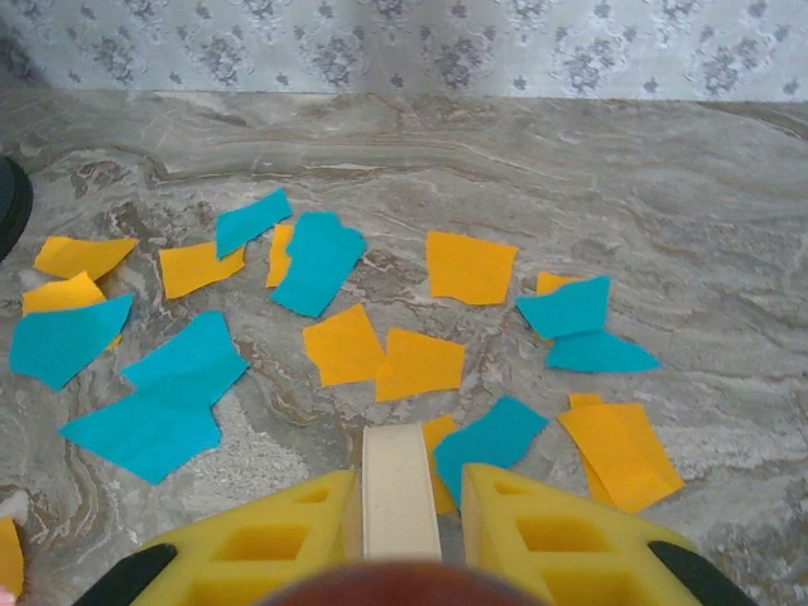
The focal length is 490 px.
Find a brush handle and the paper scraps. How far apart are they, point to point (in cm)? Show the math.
Brush handle: pixel (400, 447), depth ~ 10.3 cm
Paper scraps: pixel (342, 347), depth ~ 32.5 cm
Gap in the image plane ~ 4.0 cm
Depth gap = 32.5 - 10.3 = 22.2 cm
Total distance = sqrt(gap in the image plane**2 + depth gap**2) = sqrt(4.0**2 + 22.2**2) = 22.6 cm
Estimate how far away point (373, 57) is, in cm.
45.7
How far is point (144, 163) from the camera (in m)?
0.450
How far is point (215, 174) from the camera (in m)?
0.434
